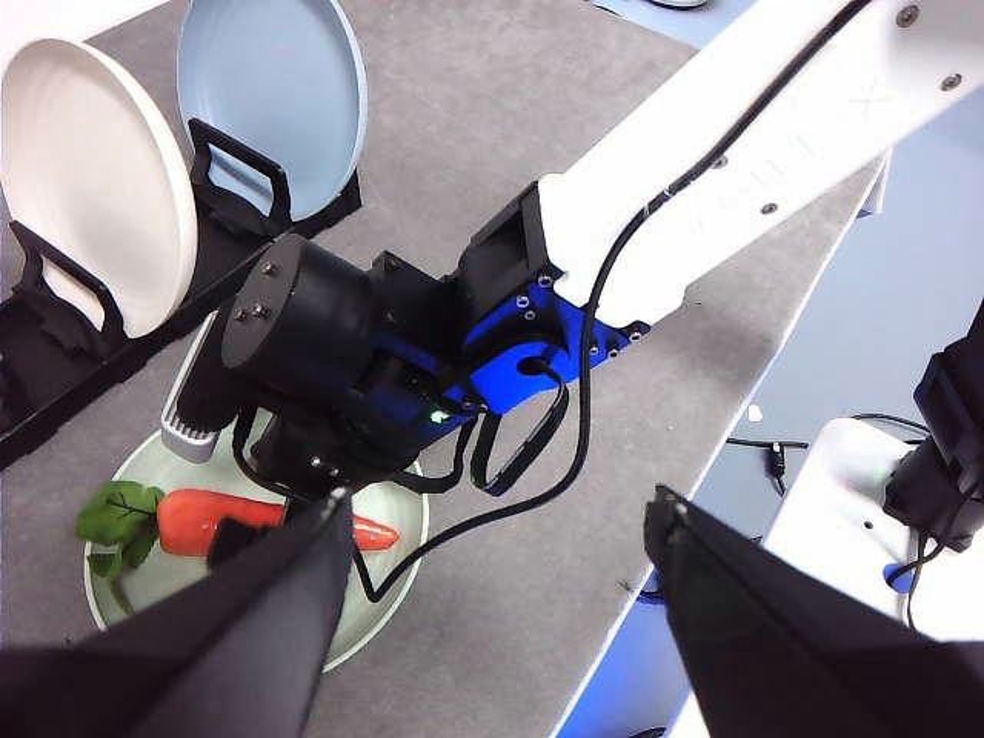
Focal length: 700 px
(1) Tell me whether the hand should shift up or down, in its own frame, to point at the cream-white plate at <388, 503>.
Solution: Down
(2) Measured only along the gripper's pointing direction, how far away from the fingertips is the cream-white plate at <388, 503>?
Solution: About 28.5 cm
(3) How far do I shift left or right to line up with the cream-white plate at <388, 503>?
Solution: 7.6 cm to the left
